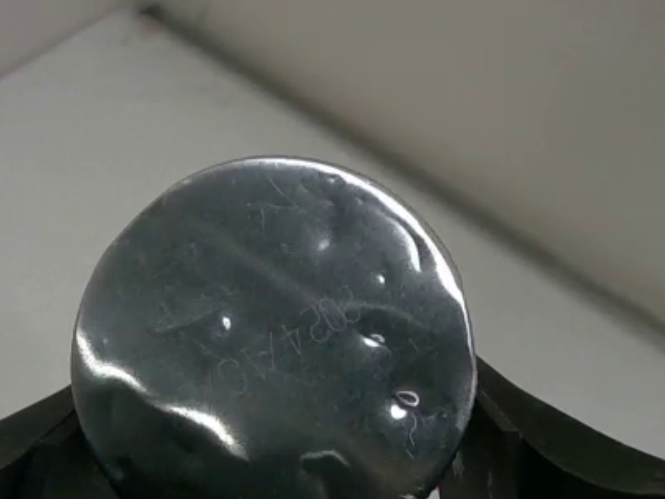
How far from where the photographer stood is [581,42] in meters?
0.346

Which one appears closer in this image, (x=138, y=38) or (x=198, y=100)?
(x=198, y=100)

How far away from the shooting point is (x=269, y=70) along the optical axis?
0.575 m

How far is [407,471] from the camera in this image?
8.5 cm

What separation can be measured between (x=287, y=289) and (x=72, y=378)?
1.30 inches

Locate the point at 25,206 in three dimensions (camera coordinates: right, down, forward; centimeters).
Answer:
(-26.0, -3.7, 55.0)

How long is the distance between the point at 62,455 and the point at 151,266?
27 mm

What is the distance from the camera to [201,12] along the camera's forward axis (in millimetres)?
595

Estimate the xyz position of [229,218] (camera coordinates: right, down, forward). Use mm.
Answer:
(-15, -4, 93)

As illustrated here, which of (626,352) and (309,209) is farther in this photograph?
(626,352)

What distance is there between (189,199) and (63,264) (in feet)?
1.504

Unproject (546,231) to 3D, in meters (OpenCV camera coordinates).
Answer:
(0.148, -0.013, 0.457)

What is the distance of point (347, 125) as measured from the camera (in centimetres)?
54.3

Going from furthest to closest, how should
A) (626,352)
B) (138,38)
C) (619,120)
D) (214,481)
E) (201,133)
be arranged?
(138,38)
(201,133)
(626,352)
(619,120)
(214,481)

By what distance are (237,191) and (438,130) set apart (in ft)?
1.287

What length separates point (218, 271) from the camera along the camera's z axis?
0.090m

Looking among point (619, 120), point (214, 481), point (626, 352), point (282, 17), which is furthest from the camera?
point (282, 17)

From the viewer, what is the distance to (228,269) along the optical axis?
9.0 cm

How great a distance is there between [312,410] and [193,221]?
0.102ft

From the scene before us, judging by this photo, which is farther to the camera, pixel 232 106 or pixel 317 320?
pixel 232 106

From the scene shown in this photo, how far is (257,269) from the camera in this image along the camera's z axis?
0.090 m

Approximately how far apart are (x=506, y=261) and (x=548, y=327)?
6.1 cm

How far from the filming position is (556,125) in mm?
392
